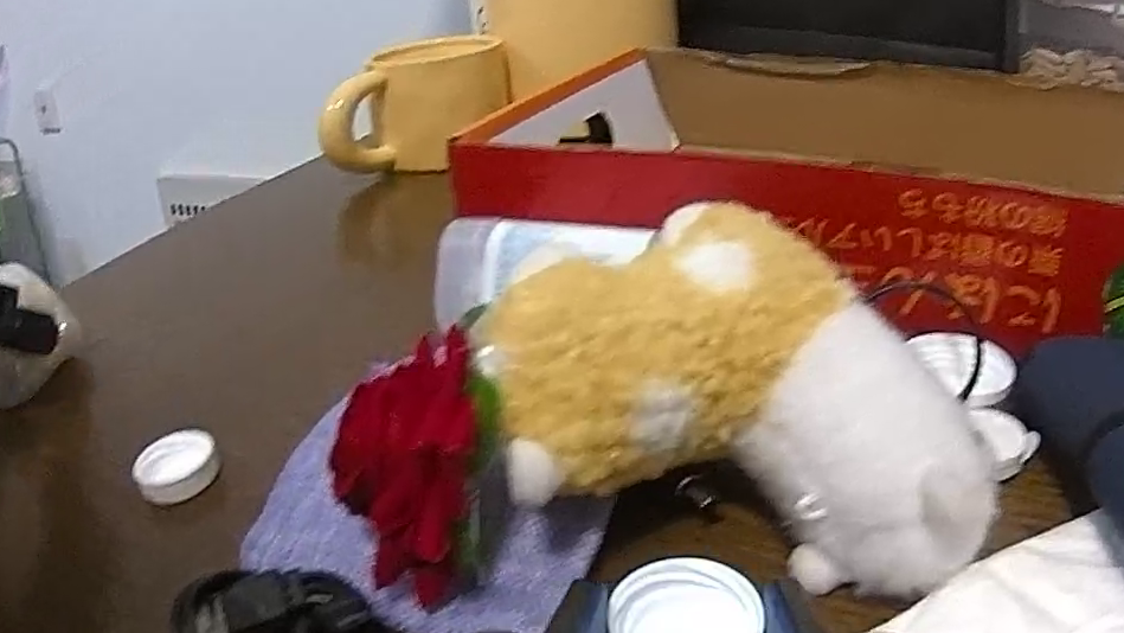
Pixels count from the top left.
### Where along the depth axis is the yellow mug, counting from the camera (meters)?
0.520 m.

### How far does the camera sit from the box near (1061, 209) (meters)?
0.274 m.

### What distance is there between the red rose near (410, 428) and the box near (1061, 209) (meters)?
0.218 m.

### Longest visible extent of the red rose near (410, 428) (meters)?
0.059 m.

